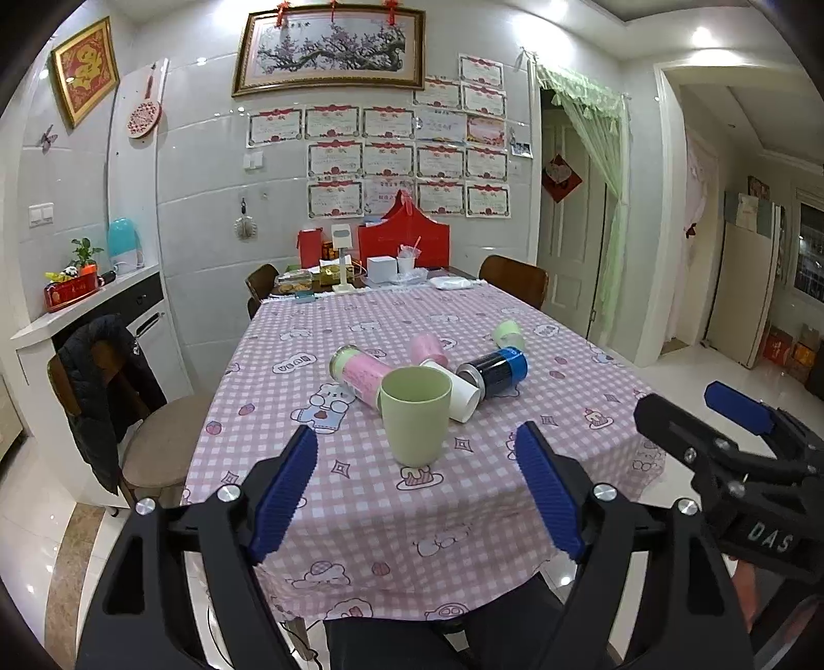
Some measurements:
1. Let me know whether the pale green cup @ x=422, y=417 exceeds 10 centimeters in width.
no
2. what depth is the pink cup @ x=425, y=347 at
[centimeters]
55.5
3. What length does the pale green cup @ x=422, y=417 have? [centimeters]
12.1
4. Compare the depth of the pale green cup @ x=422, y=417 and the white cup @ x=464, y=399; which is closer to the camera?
pale green cup
